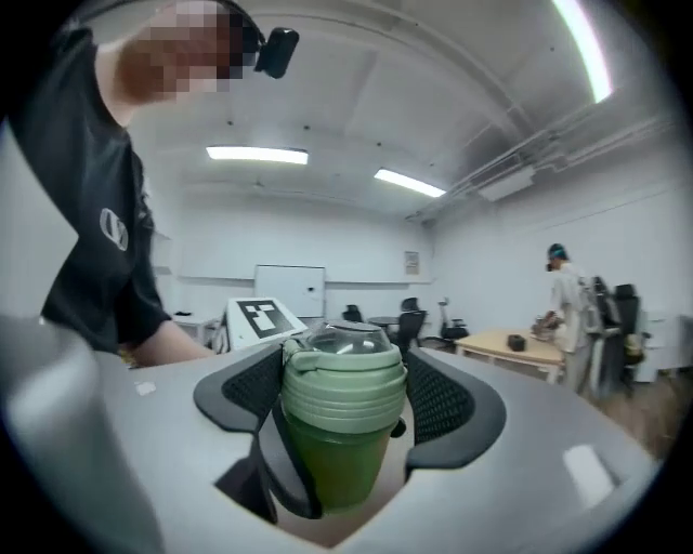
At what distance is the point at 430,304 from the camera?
3902 millimetres

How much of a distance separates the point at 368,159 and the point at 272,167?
1669mm

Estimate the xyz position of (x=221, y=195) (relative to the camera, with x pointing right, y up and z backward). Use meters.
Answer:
(-2.517, 1.535, -2.687)

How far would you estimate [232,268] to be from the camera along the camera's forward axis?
8.710ft

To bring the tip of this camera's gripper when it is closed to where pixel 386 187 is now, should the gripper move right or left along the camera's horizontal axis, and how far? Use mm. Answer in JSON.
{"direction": "right", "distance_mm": 846}

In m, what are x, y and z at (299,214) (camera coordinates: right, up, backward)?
(-0.921, 1.129, -3.143)

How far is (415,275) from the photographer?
379.4 cm

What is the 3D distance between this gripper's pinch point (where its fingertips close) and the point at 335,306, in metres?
3.165

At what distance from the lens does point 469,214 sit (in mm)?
2933

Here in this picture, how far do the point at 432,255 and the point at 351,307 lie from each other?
2.572 metres

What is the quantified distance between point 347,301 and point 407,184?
93.52 inches

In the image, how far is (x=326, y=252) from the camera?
126.94 inches

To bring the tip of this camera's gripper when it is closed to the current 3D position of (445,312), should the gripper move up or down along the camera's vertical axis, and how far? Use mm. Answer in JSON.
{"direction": "down", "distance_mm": 943}

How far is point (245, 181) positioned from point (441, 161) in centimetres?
365.0

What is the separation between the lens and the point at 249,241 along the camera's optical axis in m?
2.800

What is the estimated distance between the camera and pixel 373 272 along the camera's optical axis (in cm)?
347.3

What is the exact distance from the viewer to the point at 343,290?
129.49 inches

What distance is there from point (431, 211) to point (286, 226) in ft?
10.354

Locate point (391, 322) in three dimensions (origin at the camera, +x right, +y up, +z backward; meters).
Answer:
(0.856, -0.970, -2.869)

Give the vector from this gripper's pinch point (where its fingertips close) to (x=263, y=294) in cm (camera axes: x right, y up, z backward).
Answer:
(-139.6, -36.9, -252.6)

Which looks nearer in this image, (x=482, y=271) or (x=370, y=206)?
(x=482, y=271)

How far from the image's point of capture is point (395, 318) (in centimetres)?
327.2

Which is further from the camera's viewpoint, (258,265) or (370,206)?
(370,206)

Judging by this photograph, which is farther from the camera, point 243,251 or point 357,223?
point 357,223

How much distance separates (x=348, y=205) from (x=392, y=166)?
4.189 feet
